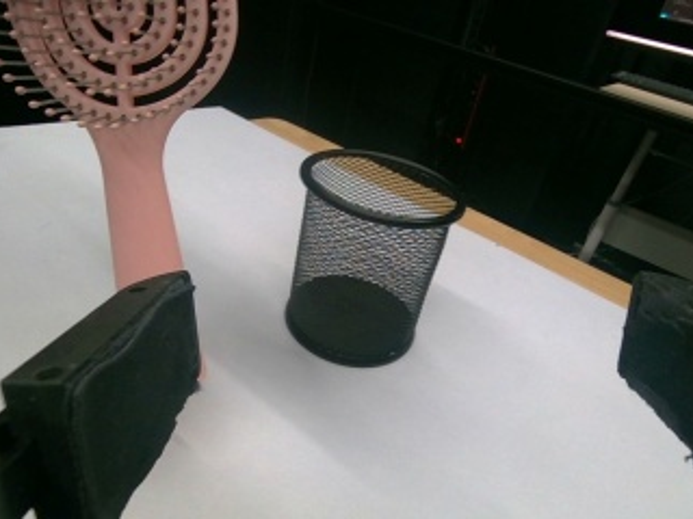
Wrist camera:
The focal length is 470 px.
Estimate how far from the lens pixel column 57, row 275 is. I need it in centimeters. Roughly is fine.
Approximately 29 centimeters.
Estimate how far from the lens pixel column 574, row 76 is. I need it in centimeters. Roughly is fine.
Approximately 135 centimeters.
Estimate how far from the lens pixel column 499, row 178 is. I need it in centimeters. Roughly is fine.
Approximately 174 centimeters.
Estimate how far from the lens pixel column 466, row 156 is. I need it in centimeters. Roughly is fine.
Approximately 186 centimeters.
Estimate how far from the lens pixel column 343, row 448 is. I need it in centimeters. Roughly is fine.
Approximately 22 centimeters.
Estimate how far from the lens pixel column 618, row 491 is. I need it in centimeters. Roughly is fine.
Approximately 23 centimeters.
